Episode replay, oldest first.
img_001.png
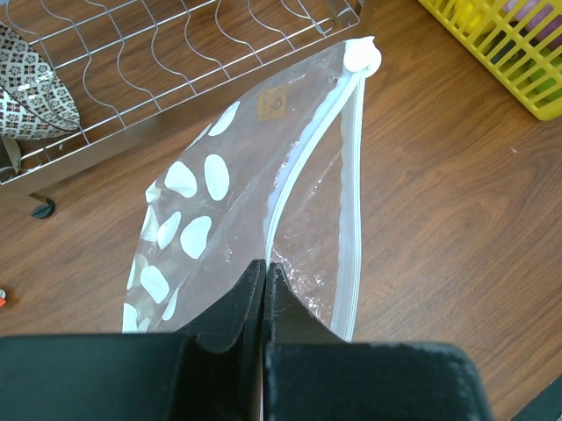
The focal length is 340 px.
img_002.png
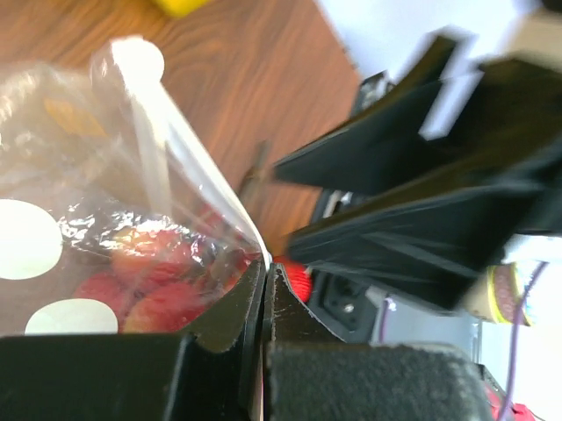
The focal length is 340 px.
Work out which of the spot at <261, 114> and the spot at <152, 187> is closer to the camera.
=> Comparing the spot at <261, 114> and the spot at <152, 187>, the smaller distance from the camera belongs to the spot at <152, 187>.
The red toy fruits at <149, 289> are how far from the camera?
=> The red toy fruits at <149, 289> sit 192 millimeters from the camera.
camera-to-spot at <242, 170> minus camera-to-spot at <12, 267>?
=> The spot at <242, 170> is more remote from the camera than the spot at <12, 267> by 120 millimeters.
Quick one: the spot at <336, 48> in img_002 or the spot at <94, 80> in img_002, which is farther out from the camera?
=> When the spot at <94, 80> in img_002 and the spot at <336, 48> in img_002 are compared by camera distance, the farther is the spot at <336, 48> in img_002.
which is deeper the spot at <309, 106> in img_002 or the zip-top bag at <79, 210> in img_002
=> Of the two, the spot at <309, 106> in img_002 and the zip-top bag at <79, 210> in img_002, the farther is the spot at <309, 106> in img_002.
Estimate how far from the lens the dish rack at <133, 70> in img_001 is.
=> In camera coordinates, the dish rack at <133, 70> in img_001 has a depth of 398 millimeters.
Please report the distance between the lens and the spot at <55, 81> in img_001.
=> The camera is separated from the spot at <55, 81> in img_001 by 348 millimeters.
